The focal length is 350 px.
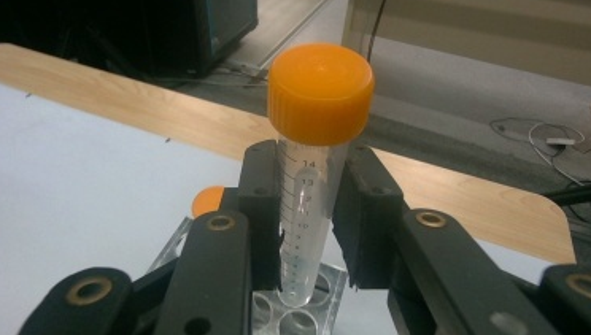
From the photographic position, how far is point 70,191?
0.30 metres

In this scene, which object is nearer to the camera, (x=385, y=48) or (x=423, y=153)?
(x=423, y=153)

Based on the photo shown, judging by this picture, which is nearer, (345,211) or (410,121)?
(345,211)

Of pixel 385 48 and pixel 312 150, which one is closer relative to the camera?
pixel 312 150

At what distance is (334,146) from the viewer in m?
0.07

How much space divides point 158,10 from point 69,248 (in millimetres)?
1327

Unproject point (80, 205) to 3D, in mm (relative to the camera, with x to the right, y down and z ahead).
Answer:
(-190, 34, 295)

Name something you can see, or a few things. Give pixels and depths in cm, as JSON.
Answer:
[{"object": "tube", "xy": [304, 213], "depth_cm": 8.3}]

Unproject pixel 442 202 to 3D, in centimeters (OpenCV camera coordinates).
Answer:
(14.9, 3.6, 35.5)

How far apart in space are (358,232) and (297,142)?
1.08 inches

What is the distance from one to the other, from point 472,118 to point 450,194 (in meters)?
1.49

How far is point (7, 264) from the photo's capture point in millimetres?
252

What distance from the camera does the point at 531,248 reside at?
1.056ft

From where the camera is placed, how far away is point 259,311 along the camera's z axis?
0.17m

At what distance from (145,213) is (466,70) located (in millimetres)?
2110

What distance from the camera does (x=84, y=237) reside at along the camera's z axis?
10.77 inches

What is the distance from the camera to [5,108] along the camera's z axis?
1.247ft

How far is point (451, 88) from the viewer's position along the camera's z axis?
1.85 meters
